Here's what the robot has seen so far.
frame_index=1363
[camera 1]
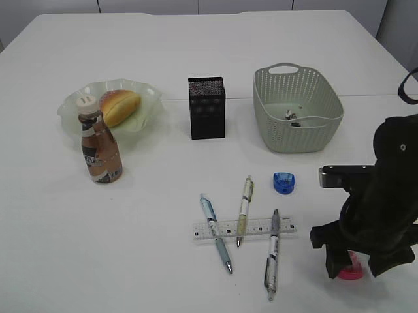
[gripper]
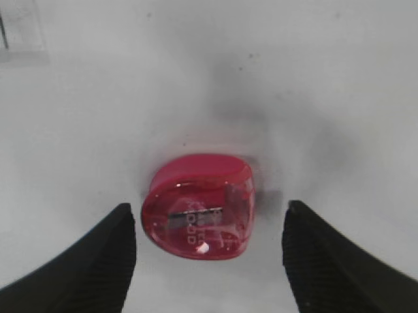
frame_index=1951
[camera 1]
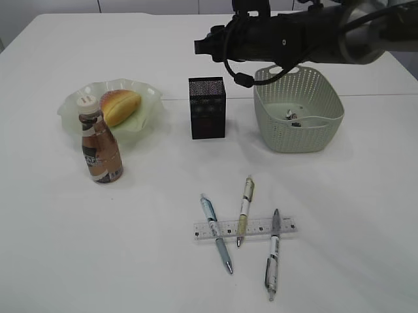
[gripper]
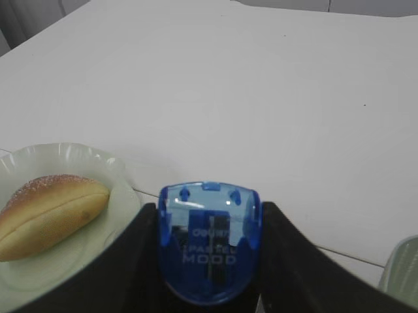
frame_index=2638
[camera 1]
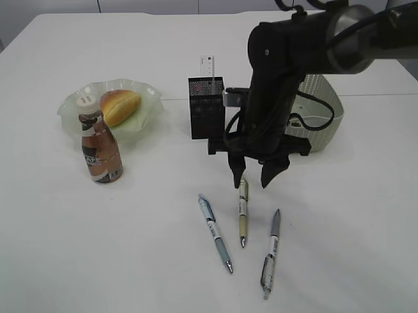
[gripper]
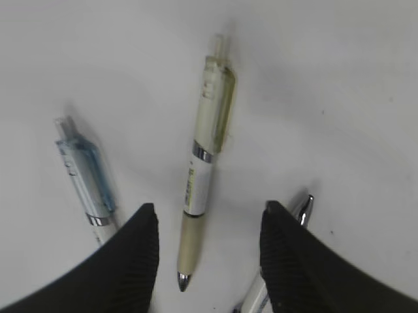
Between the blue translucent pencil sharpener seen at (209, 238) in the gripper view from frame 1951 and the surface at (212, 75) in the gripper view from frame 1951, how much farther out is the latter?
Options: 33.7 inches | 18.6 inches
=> 18.6 inches
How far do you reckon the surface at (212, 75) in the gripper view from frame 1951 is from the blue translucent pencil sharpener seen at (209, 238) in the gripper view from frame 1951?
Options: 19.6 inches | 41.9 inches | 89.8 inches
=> 19.6 inches
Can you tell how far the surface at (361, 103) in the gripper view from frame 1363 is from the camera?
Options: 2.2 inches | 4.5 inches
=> 4.5 inches
